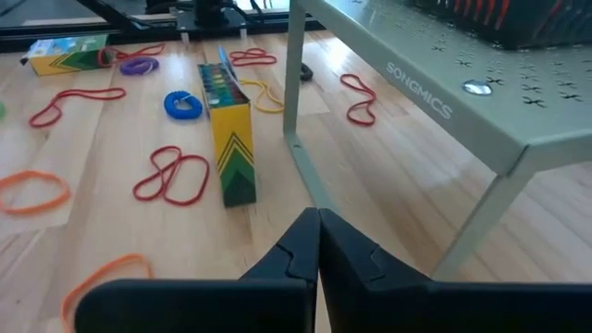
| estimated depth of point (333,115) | 0.37 meters. |
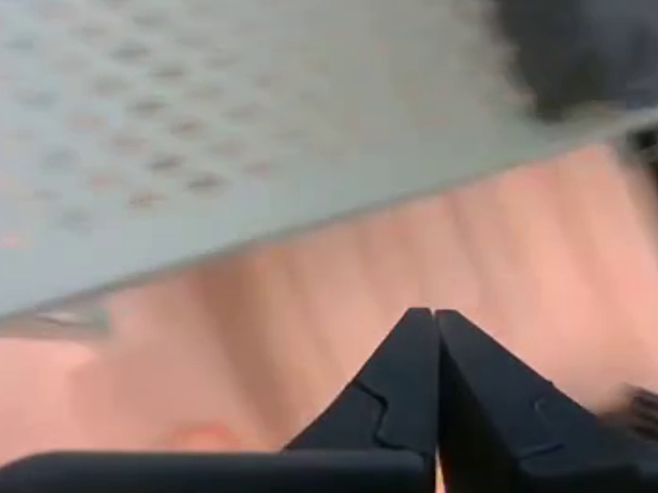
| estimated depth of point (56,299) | 0.15 meters. |
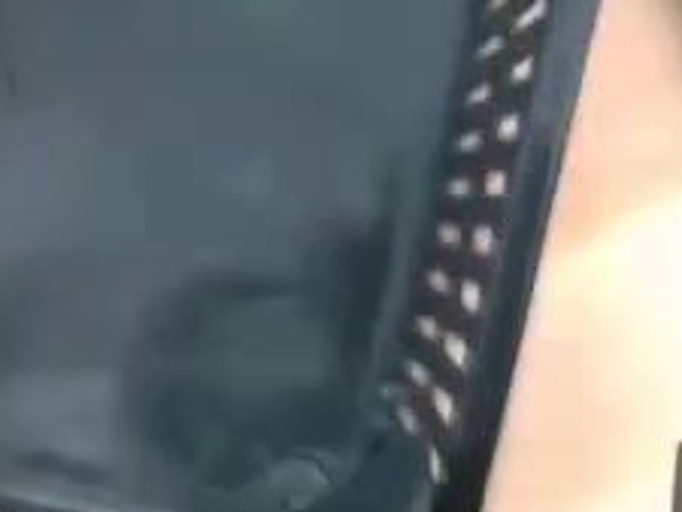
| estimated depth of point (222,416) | 0.17 meters. |
